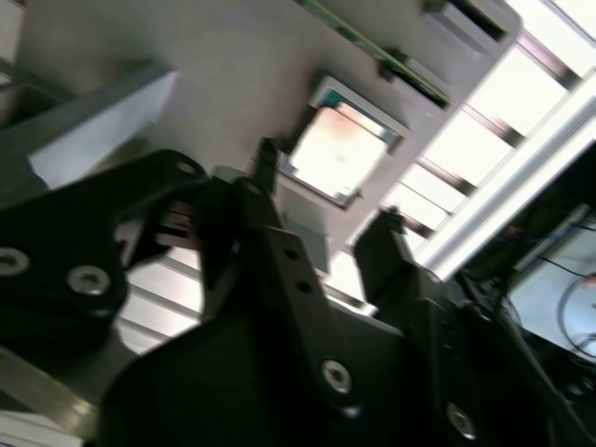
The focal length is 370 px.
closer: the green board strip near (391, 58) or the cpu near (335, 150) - The green board strip
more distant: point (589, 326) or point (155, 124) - Point (589, 326)
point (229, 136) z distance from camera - 21.5 cm
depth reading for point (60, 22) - 18.6 cm
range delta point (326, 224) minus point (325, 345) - 17.8 cm
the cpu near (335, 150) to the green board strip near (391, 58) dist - 5.4 cm
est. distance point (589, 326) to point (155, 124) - 163.6 cm
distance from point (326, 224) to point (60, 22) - 18.4 cm
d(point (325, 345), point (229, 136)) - 17.0 cm
